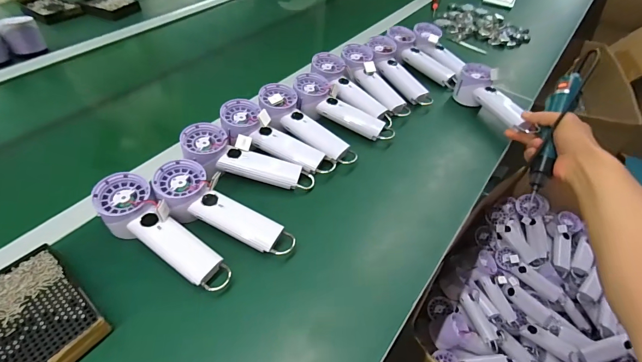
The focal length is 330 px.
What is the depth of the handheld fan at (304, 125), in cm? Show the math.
Edges: (264, 85), (343, 163)
True size across the view ≈ 18.2 cm
Size in pixels = √((343 − 264)² + (163 − 85)²) = 111 px
Depth = focal length × true size / size in pixels = 330 × 18.2 / 111 = 54.1 cm
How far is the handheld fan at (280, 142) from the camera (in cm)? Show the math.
Edges: (228, 101), (327, 173)
True size across the view ≈ 18.8 cm
Size in pixels = √((327 − 228)² + (173 − 101)²) = 122 px
Depth = focal length × true size / size in pixels = 330 × 18.8 / 122 = 50.9 cm
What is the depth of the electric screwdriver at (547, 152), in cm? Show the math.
Edges: (577, 72), (531, 199)
True size across the view ≈ 21.9 cm
Size in pixels = √((577 − 531)² + (199 − 72)²) = 135 px
Depth = focal length × true size / size in pixels = 330 × 21.9 / 135 = 53.5 cm
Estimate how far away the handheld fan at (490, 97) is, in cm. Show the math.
Edges: (454, 90), (533, 128)
True size across the view ≈ 16.5 cm
Size in pixels = √((533 − 454)² + (128 − 90)²) = 88 px
Depth = focal length × true size / size in pixels = 330 × 16.5 / 88 = 61.9 cm
